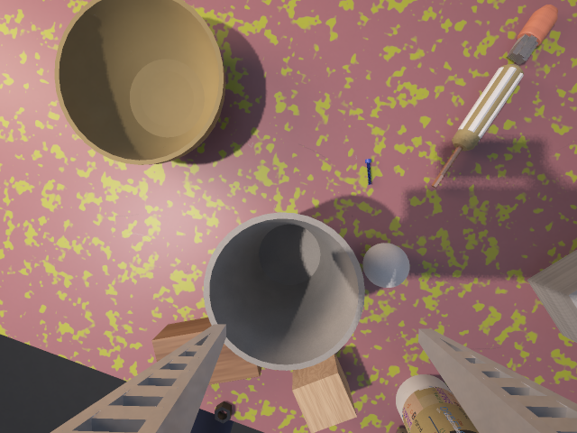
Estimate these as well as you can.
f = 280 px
<question>How far off is the cup from whoever took this picture?</question>
<answer>Around 217 mm</answer>
<question>Estimate the camera's range to the ball.</question>
<answer>Around 195 mm</answer>
<question>In its own camera frame, must the tool tip rise or drop to point straight at the screwdriver?</question>
<answer>Up</answer>
<question>Suppose you drive the end effector forward by 300 mm. Would you still come up short of the plug? Write 1 for yes and 0 for no.</question>
<answer>0</answer>
<question>What two moves in the plane at right angles to the fingers would put the TCP in line with the bolt located at (368, 163)?</question>
<answer>Right 48 mm and up 67 mm</answer>
<question>How much should the hand move up or down, in its own frame, to line up with the block located at (323, 394)?</question>
<answer>Down 98 mm</answer>
